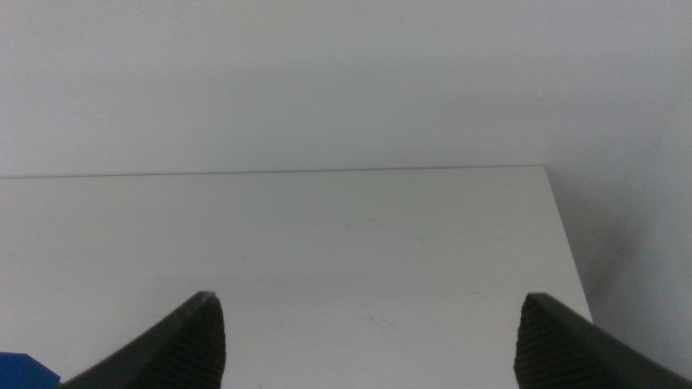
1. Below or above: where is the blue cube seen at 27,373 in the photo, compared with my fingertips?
In the photo, the blue cube seen at 27,373 is below the fingertips.
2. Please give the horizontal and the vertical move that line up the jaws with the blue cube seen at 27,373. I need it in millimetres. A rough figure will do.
Needs 260 mm left and 196 mm down to point at the blue cube seen at 27,373.
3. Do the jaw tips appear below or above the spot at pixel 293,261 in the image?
The jaw tips appear below the spot at pixel 293,261 in the image.
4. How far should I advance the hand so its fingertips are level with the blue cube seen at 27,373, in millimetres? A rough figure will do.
Estimated 214 mm.
